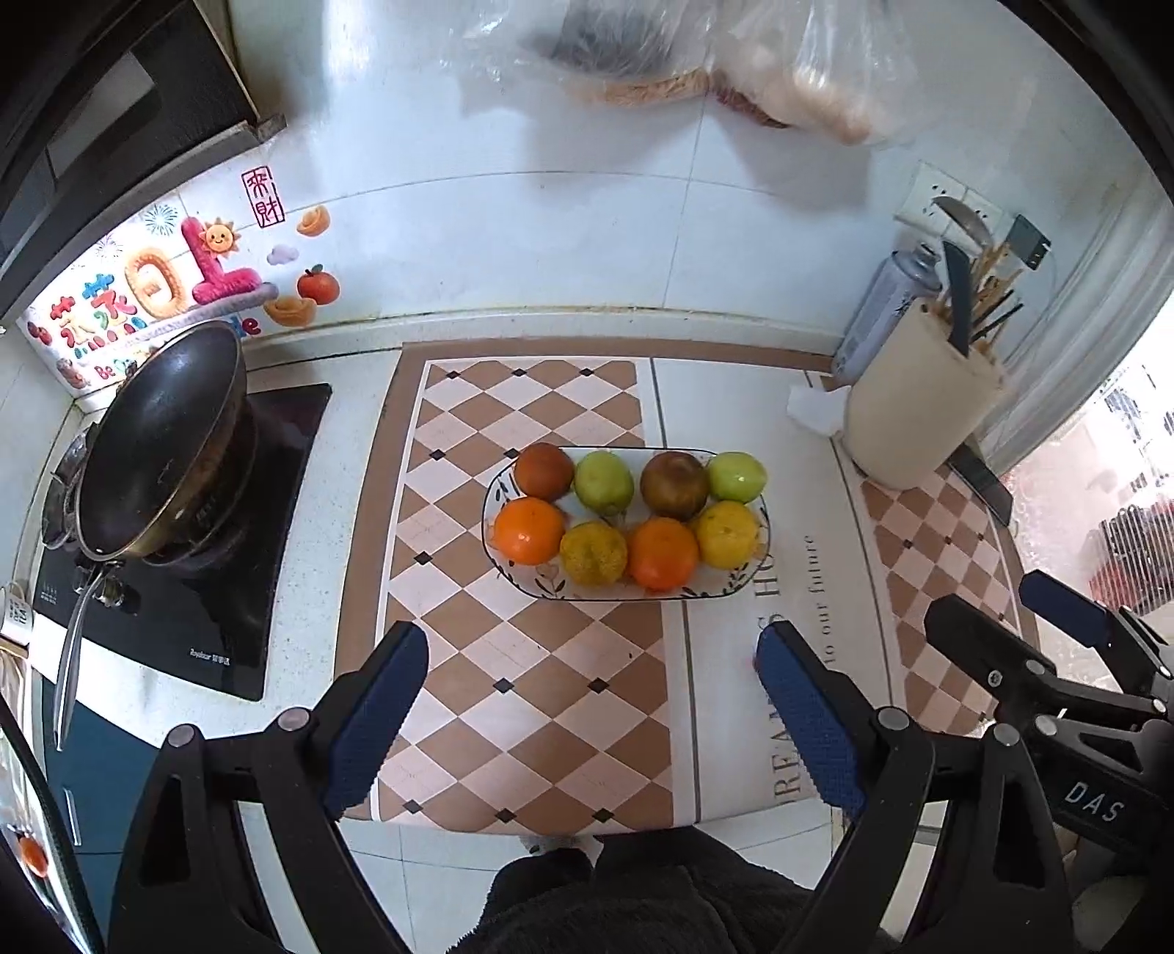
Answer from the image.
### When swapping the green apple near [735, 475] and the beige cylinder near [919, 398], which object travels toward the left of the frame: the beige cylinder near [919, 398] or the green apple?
the beige cylinder

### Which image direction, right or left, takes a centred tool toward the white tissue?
right

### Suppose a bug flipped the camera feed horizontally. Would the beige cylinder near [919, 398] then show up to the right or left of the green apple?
left

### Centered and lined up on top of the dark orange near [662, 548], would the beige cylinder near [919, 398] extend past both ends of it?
yes

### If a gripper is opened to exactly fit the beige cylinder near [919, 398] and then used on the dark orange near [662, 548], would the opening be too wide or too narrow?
too wide

